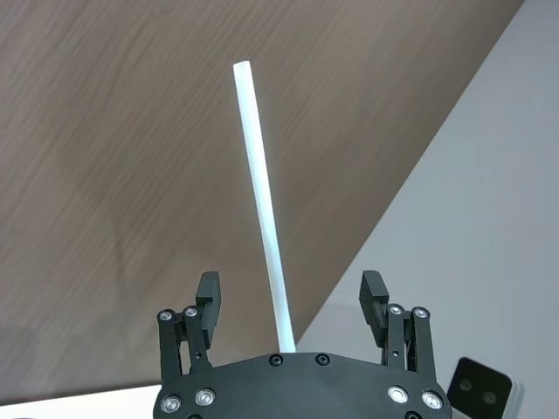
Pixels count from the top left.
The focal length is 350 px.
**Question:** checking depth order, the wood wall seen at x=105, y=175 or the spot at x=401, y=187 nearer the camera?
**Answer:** The wood wall seen at x=105, y=175.

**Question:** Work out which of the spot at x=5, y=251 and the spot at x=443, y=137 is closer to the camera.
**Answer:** The spot at x=5, y=251.

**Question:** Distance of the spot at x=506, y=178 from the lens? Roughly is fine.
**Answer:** About 71 cm.

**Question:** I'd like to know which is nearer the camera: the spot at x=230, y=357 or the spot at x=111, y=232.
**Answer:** The spot at x=111, y=232.

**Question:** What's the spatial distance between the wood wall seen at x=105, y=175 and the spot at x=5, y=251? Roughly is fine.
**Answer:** About 9 cm.

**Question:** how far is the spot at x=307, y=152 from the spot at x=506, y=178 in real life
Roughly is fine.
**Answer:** About 50 cm.

